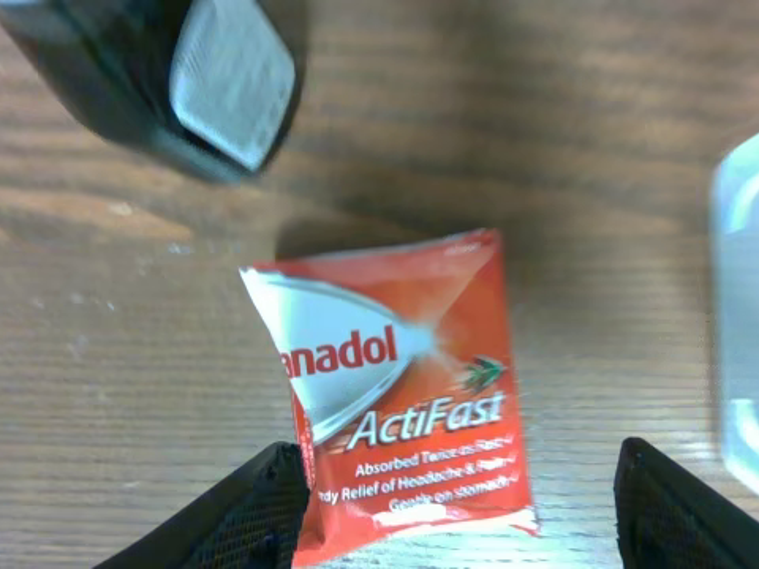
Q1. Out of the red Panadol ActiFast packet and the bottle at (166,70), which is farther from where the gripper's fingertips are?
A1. the bottle

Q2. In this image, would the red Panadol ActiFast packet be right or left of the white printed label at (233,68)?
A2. right

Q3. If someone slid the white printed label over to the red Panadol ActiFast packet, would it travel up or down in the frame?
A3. down

